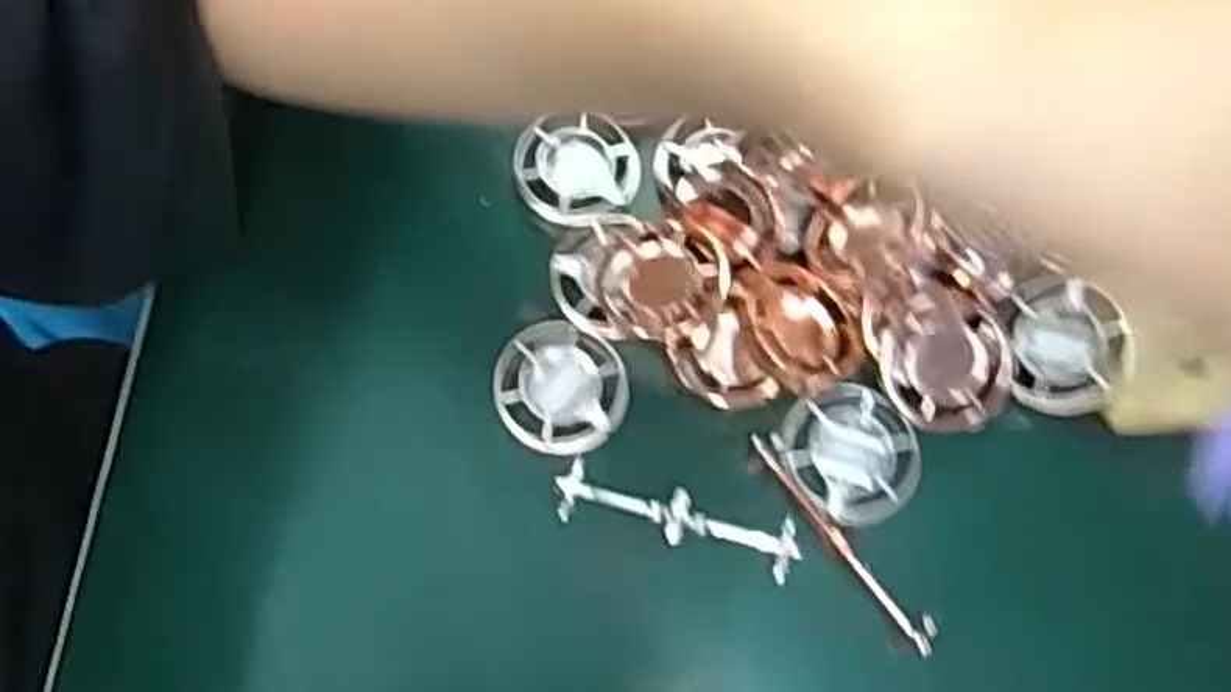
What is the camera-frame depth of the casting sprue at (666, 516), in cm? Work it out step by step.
Edges: (553, 483), (800, 555)
Real size across the line of sight: about 7.5 cm
Size in the image = sqrt((800 - 553)^2 + (555 - 483)^2) = 257 px
Focal length: about 1060 px
Distance = focal length * real size / size in the image = 1060 * 7.5 / 257 = 30.9 cm
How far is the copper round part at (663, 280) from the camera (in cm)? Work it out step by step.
Edges: (596, 279), (729, 279)
Real size across the line of sight: about 4.1 cm
Size in the image = 729 - 596 = 133 px
Distance = focal length * real size / size in the image = 1060 * 4.1 / 133 = 32.7 cm
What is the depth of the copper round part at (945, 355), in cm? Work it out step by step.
Edges: (935, 280), (935, 433)
Real size across the line of sight: about 4.5 cm
Size in the image = 433 - 280 = 153 px
Distance = focal length * real size / size in the image = 1060 * 4.5 / 153 = 31.2 cm
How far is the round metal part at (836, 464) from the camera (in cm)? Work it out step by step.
Edges: (796, 400), (894, 515)
Real size across the line of sight: about 4.4 cm
Size in the image = sqrt((894 - 796)^2 + (515 - 400)^2) = 151 px
Distance = focal length * real size / size in the image = 1060 * 4.4 / 151 = 30.9 cm
